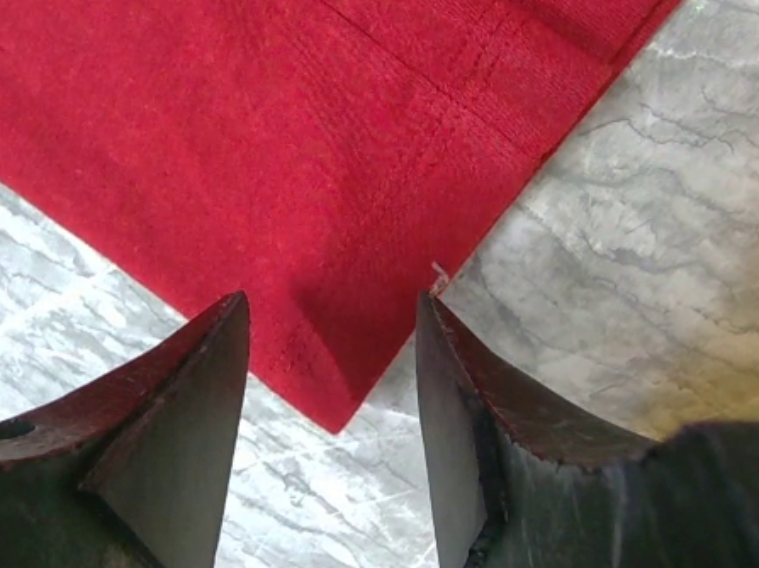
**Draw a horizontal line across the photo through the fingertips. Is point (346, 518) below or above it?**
below

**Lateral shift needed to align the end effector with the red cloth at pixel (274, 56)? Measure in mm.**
left 12 mm

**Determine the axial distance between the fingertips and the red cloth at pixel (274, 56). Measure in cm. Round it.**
4 cm

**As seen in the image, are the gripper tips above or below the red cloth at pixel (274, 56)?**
below

